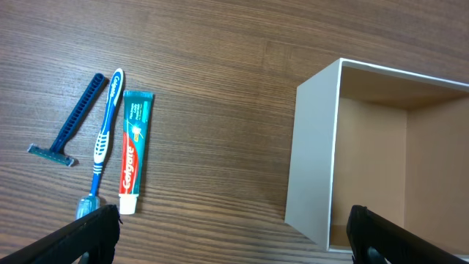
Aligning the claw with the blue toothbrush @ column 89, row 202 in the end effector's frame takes 16cm left and 11cm down.
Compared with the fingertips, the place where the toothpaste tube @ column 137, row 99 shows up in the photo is higher.
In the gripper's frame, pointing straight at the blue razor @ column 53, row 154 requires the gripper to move down.
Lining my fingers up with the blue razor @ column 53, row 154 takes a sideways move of 20cm left.
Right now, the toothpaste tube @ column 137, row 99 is 24cm from the gripper tips.
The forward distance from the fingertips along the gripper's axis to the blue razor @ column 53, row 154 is 15cm.
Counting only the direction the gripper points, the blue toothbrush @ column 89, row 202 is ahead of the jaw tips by 13cm.
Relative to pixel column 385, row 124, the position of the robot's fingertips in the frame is lower.
